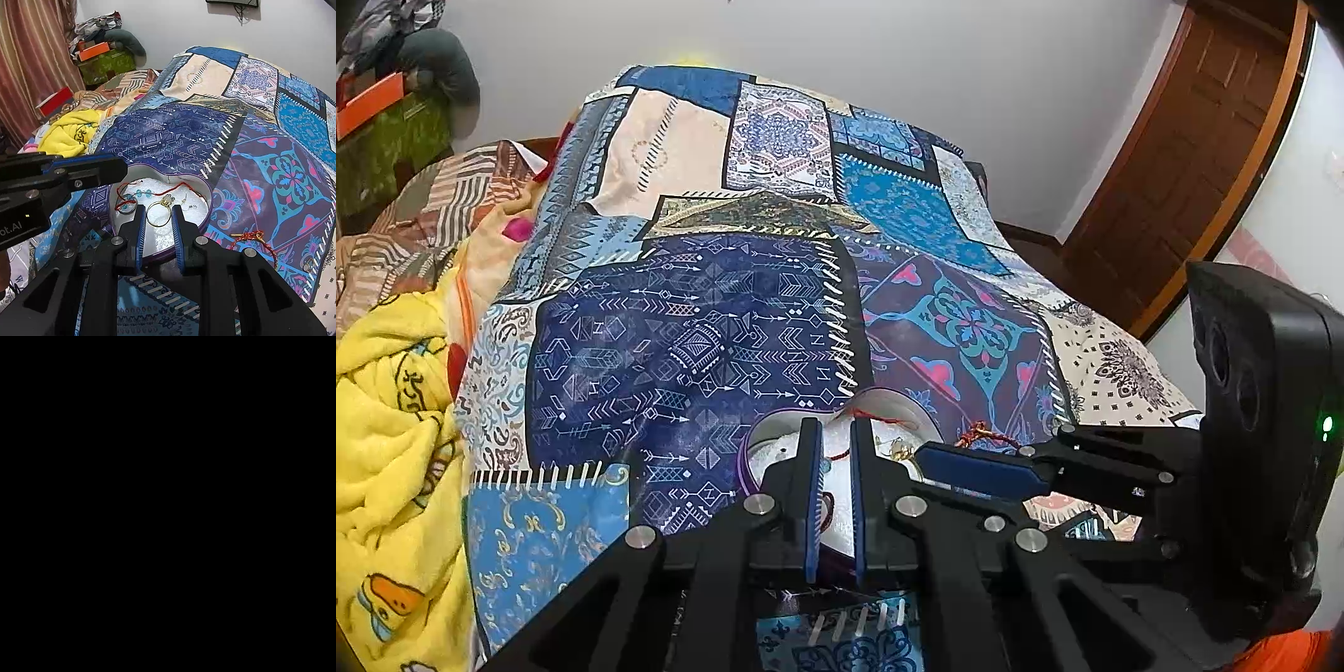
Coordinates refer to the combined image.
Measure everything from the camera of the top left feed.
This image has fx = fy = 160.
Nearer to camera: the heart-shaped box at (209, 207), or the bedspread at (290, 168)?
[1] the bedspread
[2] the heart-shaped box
[2]
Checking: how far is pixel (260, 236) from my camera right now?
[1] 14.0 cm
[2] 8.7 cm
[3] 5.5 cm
[1]
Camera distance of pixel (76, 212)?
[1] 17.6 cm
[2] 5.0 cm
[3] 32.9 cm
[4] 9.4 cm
[1]
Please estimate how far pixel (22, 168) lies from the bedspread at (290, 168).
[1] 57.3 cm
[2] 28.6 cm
[2]
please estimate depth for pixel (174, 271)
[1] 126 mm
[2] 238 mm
[1]
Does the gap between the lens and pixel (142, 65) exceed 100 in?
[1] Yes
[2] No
[2]
